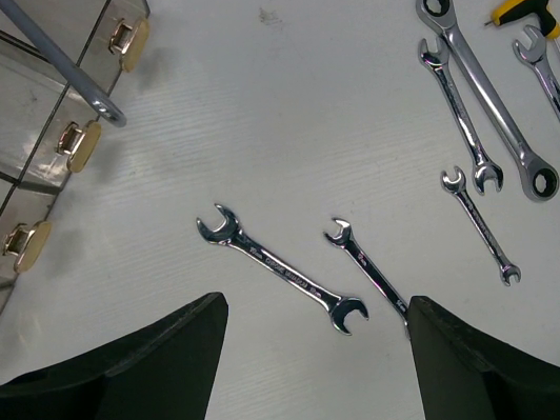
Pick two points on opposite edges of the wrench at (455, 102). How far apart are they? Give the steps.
True size: about 12.7 cm
Edge pixels: (435, 54), (489, 179)
Size in pixels = sqrt((489 - 435)^2 + (179 - 54)^2) = 136 px
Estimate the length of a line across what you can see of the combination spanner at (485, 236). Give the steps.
True size: about 11.5 cm
Edge pixels: (452, 178), (510, 277)
Size in pixels = sqrt((510 - 452)^2 + (277 - 178)^2) = 115 px
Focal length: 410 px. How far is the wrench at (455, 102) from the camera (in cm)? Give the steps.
Distance from the camera = focal length * true size / size in pixels = 410 * 12.7 / 136 = 38.3 cm
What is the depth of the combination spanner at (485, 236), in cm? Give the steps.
Distance from the camera = focal length * true size / size in pixels = 410 * 11.5 / 115 = 41.0 cm
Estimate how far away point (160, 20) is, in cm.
32.3
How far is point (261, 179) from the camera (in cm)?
34.9
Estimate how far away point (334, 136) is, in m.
0.360
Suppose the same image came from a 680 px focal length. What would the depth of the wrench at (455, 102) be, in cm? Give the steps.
Distance from the camera = focal length * true size / size in pixels = 680 * 12.7 / 136 = 63.5 cm
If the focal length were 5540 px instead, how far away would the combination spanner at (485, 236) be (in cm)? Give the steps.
Distance from the camera = focal length * true size / size in pixels = 5540 * 11.5 / 115 = 554.0 cm
